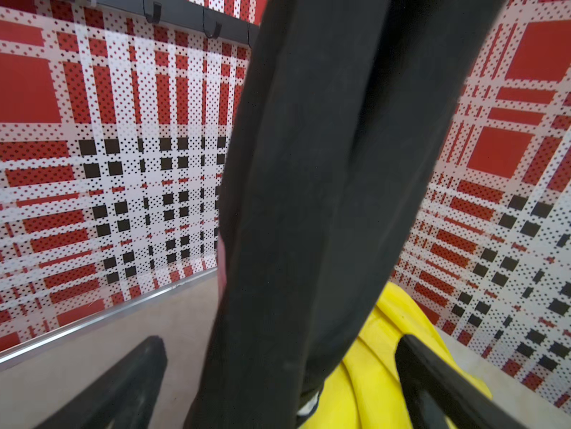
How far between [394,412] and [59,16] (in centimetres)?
53.6

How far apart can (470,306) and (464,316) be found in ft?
0.080

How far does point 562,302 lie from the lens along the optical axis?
1.351 feet

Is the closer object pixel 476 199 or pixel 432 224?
pixel 476 199

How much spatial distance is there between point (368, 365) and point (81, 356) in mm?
412

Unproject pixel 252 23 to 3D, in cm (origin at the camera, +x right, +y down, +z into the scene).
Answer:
(-6.0, -32.1, 42.7)

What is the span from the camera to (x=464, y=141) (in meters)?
0.457

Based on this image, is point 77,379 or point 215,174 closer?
point 77,379

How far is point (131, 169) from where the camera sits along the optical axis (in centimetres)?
39.9

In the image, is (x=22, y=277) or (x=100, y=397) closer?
(x=100, y=397)

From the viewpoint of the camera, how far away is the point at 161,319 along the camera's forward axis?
1.411ft

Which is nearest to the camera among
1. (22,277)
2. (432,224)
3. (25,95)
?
(25,95)

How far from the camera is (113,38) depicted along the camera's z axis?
31.3cm

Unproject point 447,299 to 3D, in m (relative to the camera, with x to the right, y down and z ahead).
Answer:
(0.353, 0.173, 0.534)

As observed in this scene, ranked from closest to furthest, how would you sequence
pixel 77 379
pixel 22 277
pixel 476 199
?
1. pixel 77 379
2. pixel 22 277
3. pixel 476 199

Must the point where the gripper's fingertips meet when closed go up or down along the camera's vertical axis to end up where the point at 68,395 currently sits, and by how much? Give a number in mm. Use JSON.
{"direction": "down", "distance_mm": 174}

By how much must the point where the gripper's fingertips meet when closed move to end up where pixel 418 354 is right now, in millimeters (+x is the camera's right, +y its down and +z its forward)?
(47, -7, -14)

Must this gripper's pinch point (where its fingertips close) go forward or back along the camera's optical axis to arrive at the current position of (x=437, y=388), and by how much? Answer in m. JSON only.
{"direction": "back", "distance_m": 0.024}

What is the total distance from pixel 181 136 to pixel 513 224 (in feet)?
1.999

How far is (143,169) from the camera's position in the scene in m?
0.411

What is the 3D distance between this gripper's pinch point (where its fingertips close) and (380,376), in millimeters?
209

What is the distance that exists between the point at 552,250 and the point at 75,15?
2.497ft

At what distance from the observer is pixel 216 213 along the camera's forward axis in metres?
0.559

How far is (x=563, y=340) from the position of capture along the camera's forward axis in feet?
1.381

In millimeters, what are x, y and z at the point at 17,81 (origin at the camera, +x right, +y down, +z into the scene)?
(-317, -146, 274)

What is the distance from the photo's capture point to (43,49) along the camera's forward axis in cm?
27.6

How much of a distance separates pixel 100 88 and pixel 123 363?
38.7 cm
